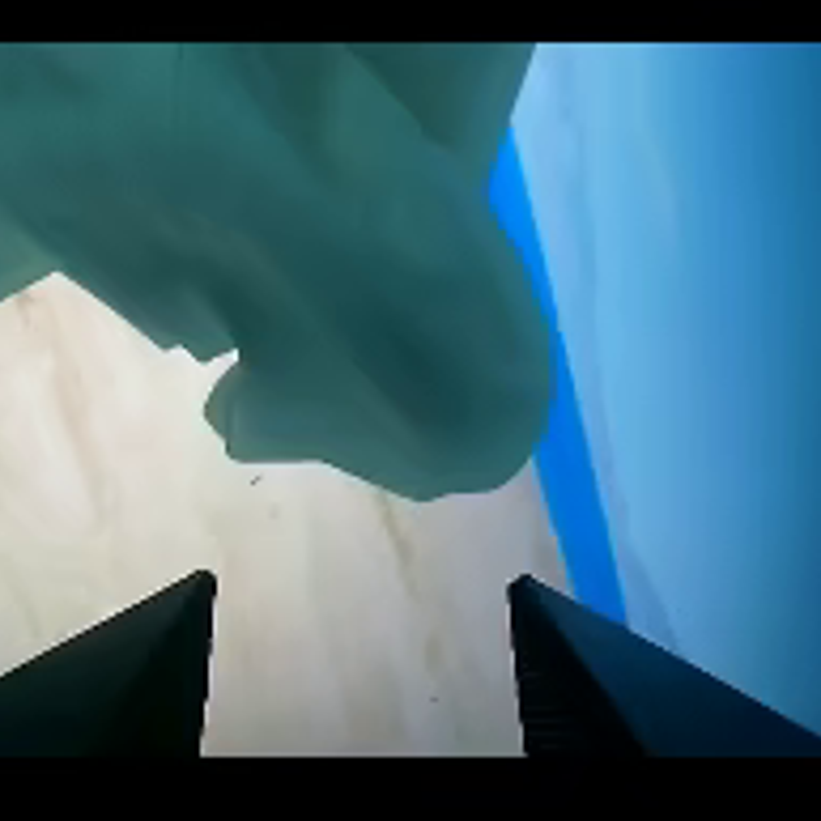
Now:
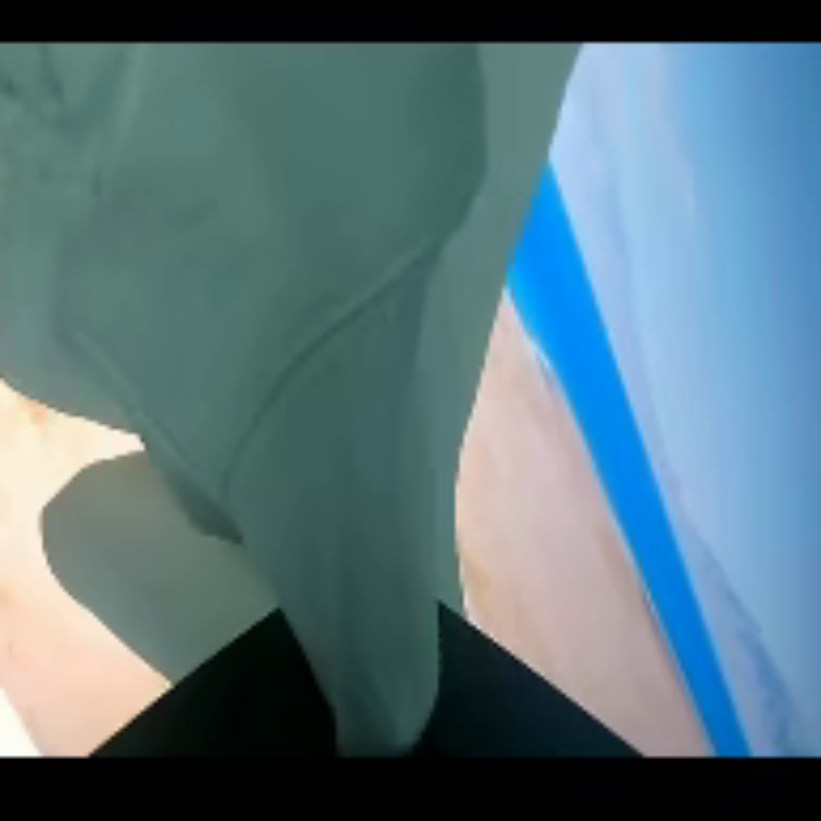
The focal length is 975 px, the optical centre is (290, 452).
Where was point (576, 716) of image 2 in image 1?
on the gripper
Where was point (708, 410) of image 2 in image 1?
[664, 430]
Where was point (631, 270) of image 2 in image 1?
[597, 271]
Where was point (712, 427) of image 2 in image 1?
[667, 449]
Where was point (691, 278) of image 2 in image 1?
[661, 286]
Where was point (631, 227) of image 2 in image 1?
[601, 224]
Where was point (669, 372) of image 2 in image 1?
[627, 386]
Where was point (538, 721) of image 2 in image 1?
on the gripper
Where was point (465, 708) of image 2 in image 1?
on the gripper
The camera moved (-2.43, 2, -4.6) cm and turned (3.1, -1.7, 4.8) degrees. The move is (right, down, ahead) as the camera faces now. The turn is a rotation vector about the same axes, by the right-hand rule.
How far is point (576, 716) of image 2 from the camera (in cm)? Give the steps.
In image 1: it moves with the camera, so can't triangulate
Estimated depth ≈ 11.3 cm
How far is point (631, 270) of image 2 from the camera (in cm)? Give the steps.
In image 1: (597, 271)
Lens distortion: small
Corrected for the turn = (597, 271) rotated by (-3.1, 1.7, -4.8) degrees = (612, 297)
Disparity in y = 297 − 270 = 27 px
Pixels from centre = 297 − 452 = -155 px
Depth = (focal length × move down − pixels from centre × move ahead) ÷ disparity = (975 × 2 − (-155) × (-4.6)) ÷ 27 = (1950 − 713) ÷ 27 = 1237 ÷ 27 = 45.8 cm
